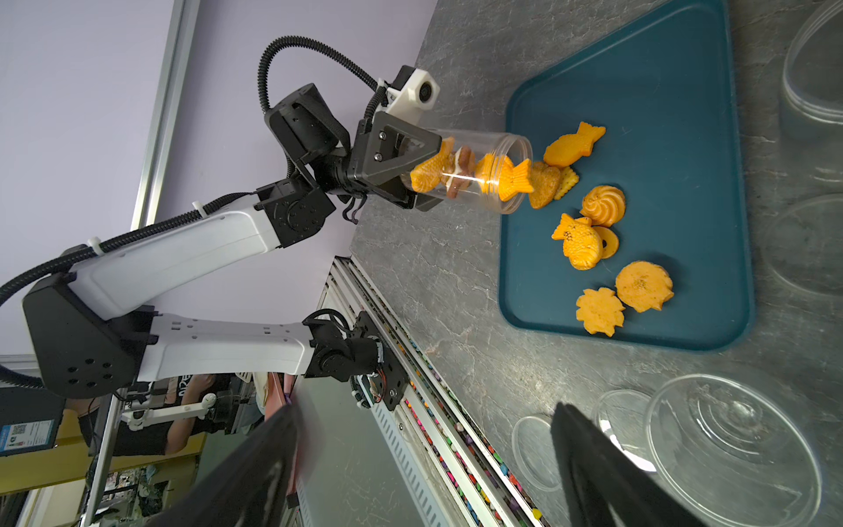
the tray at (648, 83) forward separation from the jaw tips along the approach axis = 278 mm
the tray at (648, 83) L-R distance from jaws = Right by 223 mm
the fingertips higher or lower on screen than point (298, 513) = Higher
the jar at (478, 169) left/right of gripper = Right
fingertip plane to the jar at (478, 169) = 194 mm
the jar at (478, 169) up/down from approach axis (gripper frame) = Up by 37 mm
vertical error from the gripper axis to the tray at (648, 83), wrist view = Up by 100 mm
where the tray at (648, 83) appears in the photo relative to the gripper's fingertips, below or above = Above
